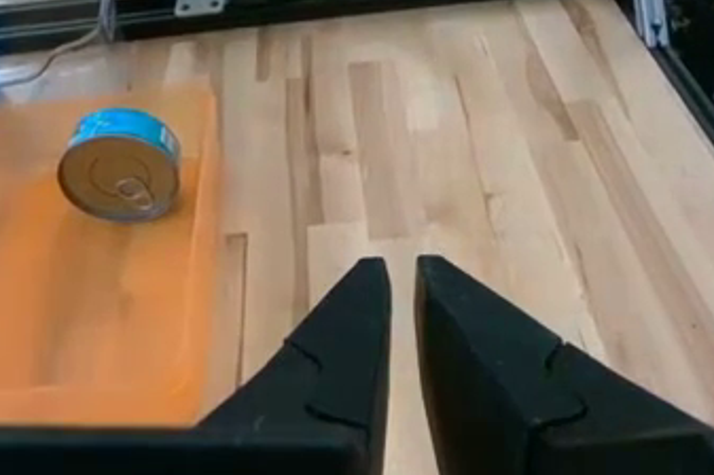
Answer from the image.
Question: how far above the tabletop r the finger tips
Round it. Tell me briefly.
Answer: The drop is 29 centimeters.

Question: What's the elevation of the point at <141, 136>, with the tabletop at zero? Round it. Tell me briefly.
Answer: Its height is 8 centimeters.

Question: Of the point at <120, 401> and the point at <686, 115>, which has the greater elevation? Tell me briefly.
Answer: It's the point at <120, 401>.

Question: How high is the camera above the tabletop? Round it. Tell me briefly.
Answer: The camera is at 38 centimeters.

